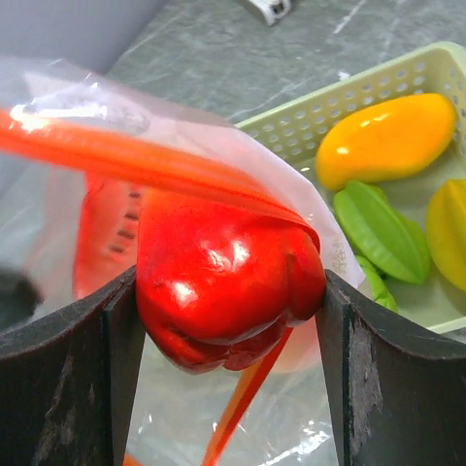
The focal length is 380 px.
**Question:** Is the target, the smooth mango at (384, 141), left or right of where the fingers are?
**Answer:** Right

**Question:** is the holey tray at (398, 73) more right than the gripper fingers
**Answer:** Yep

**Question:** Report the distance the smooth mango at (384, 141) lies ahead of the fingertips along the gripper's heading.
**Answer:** 17.8cm

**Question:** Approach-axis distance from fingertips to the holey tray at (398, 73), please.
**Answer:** 21.7cm

